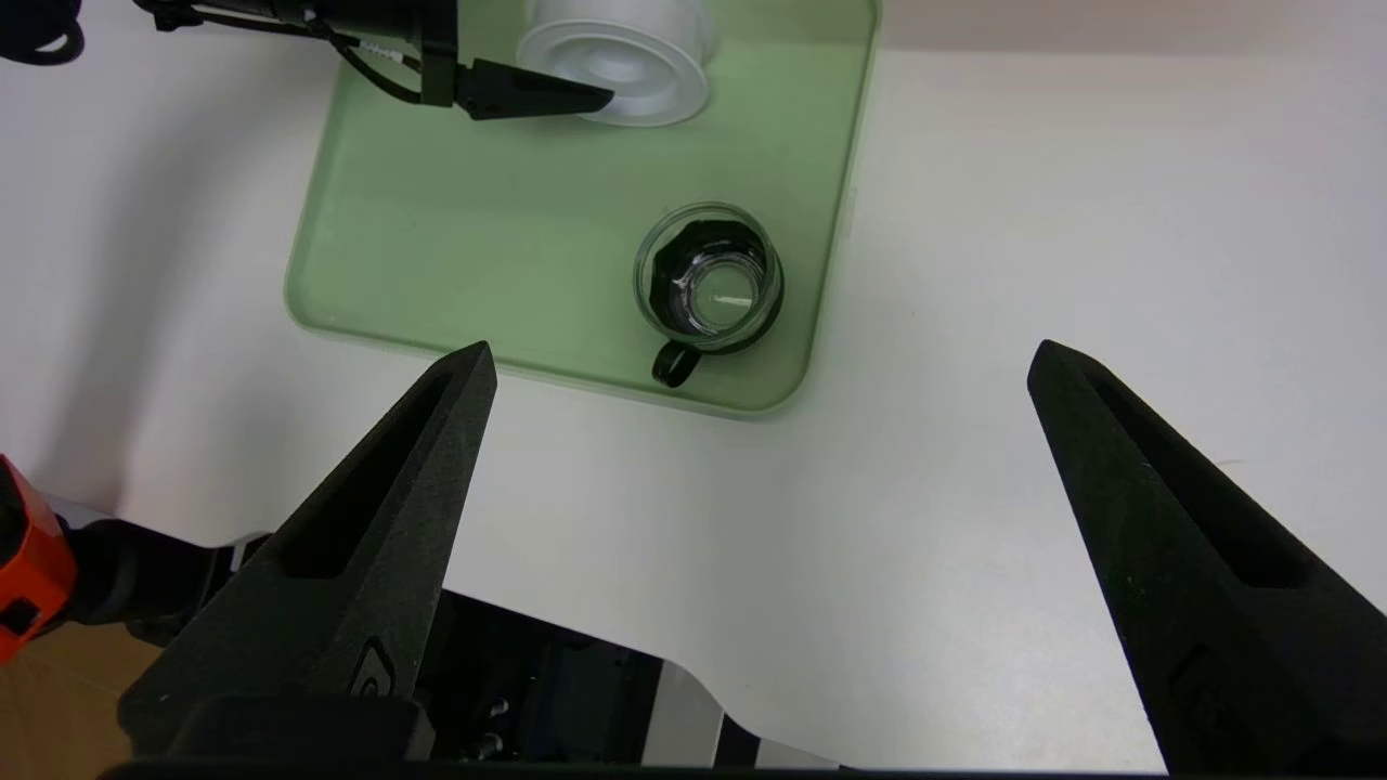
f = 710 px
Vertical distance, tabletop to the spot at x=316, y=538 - 12.6 inches
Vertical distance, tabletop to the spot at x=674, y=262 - 1.2 inches
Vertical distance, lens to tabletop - 15.3 inches
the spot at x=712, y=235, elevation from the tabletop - 1.3 inches
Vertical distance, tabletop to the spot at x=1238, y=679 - 12.1 inches
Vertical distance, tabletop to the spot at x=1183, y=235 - 0.0 inches
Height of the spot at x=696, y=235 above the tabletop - 1.4 inches
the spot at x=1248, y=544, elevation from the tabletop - 11.7 inches
